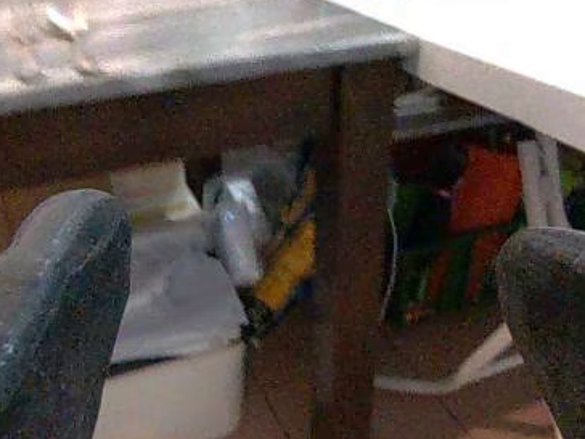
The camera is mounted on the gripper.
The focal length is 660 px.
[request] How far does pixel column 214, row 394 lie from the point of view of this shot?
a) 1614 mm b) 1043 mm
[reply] b
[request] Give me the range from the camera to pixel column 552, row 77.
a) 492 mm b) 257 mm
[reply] a
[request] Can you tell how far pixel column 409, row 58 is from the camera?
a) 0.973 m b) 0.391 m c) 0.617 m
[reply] c
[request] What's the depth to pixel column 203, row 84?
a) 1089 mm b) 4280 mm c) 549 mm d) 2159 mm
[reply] c
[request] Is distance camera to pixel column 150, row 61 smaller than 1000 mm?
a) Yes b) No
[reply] a
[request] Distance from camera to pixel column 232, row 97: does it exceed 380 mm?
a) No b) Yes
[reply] b
